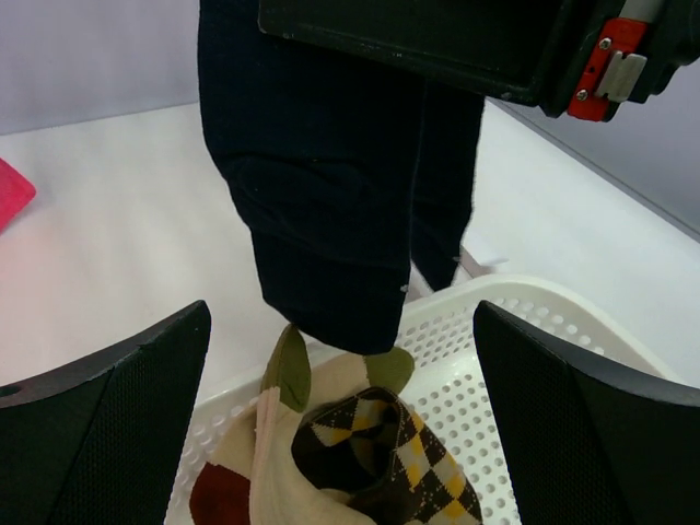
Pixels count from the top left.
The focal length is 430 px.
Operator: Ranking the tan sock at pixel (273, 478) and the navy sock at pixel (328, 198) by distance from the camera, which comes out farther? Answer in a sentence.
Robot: Between the tan sock at pixel (273, 478) and the navy sock at pixel (328, 198), the one lying at greater depth is the tan sock.
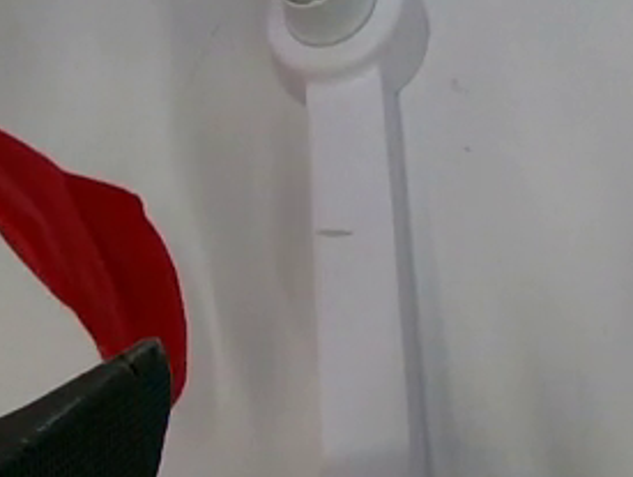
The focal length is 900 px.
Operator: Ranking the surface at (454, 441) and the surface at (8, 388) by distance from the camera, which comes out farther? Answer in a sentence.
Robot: Between the surface at (454, 441) and the surface at (8, 388), the one lying at greater depth is the surface at (8, 388).
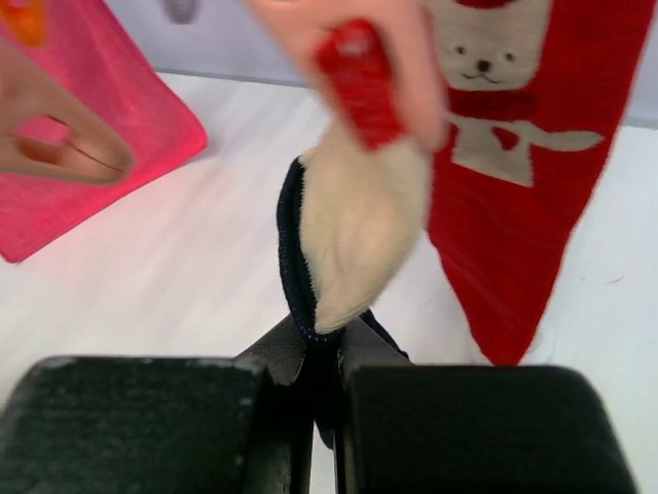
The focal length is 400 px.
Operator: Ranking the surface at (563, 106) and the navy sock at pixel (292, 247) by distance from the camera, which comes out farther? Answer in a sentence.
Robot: Between the surface at (563, 106) and the navy sock at pixel (292, 247), the one lying at greater depth is the surface at (563, 106).
